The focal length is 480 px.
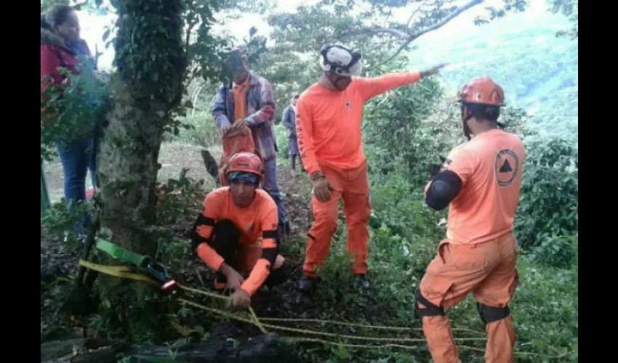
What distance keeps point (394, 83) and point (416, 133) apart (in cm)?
39

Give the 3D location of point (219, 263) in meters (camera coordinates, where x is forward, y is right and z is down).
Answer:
(2.86, -0.54, 0.49)

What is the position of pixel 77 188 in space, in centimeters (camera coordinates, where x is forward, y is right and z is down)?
(290, -141, 4)

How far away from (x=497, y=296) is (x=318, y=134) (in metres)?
1.50

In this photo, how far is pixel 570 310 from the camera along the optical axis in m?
2.35

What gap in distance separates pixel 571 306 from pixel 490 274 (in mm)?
435

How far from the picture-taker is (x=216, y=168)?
144 inches

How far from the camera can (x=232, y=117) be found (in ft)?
12.3

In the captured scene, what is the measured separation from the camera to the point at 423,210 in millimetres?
2963

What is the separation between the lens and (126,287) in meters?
2.59

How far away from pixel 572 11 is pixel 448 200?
98cm

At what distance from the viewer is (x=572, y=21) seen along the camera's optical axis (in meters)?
2.05

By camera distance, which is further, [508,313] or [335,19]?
[335,19]

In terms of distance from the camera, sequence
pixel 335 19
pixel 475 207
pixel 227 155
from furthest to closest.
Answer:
pixel 227 155
pixel 335 19
pixel 475 207

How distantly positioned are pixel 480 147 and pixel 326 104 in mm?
1210

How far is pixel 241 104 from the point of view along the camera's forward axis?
12.3 feet

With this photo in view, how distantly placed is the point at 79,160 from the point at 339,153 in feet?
5.24

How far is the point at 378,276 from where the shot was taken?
3.07 m

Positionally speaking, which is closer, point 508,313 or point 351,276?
point 508,313

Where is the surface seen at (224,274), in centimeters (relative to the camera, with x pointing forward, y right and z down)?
(291, -52, 57)

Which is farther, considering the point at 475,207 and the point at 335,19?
the point at 335,19

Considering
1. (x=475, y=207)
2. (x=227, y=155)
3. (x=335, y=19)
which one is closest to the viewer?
(x=475, y=207)

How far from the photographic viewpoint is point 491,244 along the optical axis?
2203 mm
